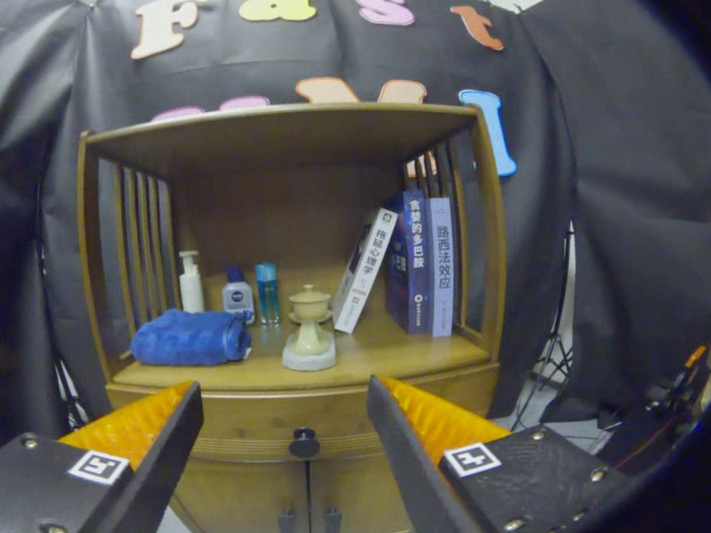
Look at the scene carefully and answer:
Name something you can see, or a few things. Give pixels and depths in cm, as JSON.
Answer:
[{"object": "stand", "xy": [308, 329], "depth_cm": 45.7}, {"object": "wooden cabinet", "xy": [293, 486], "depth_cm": 39.1}, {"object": "drawer", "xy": [279, 429], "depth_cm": 36.8}, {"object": "folded blue towel", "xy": [190, 338], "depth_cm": 41.3}]

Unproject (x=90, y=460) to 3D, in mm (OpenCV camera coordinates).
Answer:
(-66, 62, 49)

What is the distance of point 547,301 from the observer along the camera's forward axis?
102.4cm

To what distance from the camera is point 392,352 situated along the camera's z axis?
1.604 ft

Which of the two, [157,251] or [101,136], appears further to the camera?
[157,251]

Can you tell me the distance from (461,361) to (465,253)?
0.20 metres

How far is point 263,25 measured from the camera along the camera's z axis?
2.173 feet

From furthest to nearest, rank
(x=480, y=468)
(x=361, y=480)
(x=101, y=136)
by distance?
(x=361, y=480), (x=101, y=136), (x=480, y=468)

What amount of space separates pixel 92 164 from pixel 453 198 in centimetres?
55.9

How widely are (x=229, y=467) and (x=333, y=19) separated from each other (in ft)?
4.08

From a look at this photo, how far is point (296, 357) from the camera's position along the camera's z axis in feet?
1.39

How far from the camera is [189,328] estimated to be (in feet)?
1.43

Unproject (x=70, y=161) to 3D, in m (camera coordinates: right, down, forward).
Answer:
(-0.703, -0.315, 0.549)

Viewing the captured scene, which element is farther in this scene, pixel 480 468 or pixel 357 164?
pixel 357 164

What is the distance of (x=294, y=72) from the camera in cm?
70.0

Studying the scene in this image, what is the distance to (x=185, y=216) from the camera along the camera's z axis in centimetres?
66.4

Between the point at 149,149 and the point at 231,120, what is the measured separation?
0.15 meters

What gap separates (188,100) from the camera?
65.1cm
